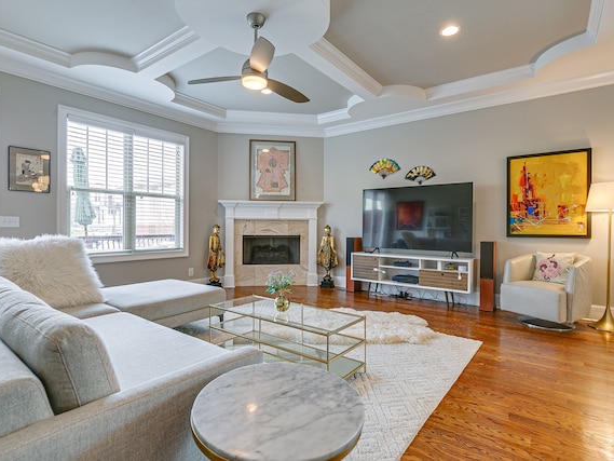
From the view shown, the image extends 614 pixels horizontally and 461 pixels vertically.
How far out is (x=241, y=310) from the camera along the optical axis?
8.97ft

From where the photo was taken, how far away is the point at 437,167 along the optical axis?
470 cm

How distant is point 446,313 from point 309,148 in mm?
3537

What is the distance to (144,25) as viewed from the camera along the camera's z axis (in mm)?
3102

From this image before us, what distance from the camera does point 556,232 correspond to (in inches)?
149

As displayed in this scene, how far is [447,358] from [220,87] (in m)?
4.14

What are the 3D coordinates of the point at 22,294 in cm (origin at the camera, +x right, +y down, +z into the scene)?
(-110, 25, 134)

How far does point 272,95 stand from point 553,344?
438cm

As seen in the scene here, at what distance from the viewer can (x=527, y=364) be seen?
2.50 m

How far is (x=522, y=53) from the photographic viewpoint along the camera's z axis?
3.41 metres

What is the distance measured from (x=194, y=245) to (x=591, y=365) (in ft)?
16.6

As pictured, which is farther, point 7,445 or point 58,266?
point 58,266

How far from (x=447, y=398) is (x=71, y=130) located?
4.78 metres

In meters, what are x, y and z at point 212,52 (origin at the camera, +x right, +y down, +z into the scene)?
(-1.01, -1.90, 3.59)

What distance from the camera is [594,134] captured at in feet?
11.8

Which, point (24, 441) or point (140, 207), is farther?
point (140, 207)

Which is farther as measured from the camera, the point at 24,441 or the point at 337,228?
the point at 337,228

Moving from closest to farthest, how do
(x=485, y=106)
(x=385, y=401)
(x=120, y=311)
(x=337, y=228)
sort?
(x=385, y=401)
(x=120, y=311)
(x=485, y=106)
(x=337, y=228)

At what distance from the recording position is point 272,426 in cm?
89

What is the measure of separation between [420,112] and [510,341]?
3.30m

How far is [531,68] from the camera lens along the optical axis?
3667 mm

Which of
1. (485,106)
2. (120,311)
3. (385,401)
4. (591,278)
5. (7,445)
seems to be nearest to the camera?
(7,445)

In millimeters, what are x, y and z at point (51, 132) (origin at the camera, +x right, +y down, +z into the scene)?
(-2889, -1112, 3895)
